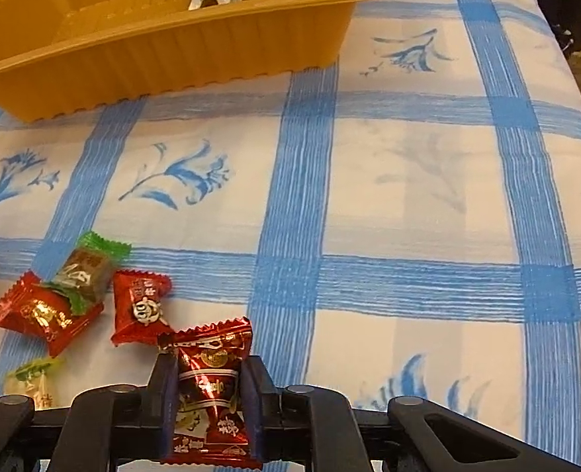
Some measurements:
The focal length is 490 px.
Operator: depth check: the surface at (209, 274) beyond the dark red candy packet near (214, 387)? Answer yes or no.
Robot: yes
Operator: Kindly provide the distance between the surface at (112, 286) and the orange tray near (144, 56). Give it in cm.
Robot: 13.3 cm
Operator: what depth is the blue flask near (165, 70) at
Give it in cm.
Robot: not visible
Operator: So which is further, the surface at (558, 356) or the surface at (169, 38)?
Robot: the surface at (169, 38)
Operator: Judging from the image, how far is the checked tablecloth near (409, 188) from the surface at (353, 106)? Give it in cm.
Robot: 6.3 cm
